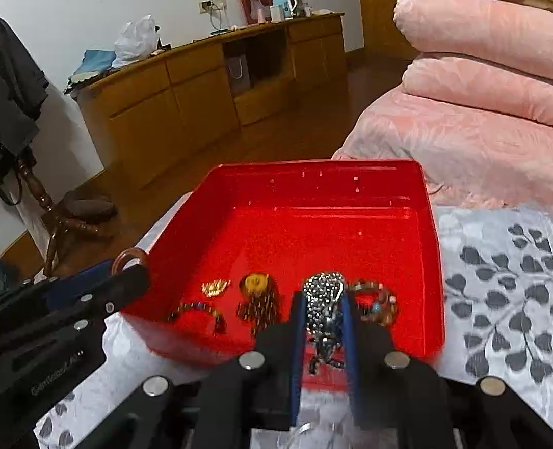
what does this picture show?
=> a black gripper is reaching over an open red box with some beaded jewelry-like items in it, set on a leaf-patterned fabric in a room.
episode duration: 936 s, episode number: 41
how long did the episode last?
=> 936 s
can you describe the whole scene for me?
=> an open red box holding a few small beaded items sits on a white and grey leaf-patterned fabric, with black gripper parts in the foreground. behind it there's pink bedding on the right and a wooden cabinet with some things on top against a pale wall. the floor is brown.
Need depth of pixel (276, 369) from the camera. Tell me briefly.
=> The depth is 8.2 cm.
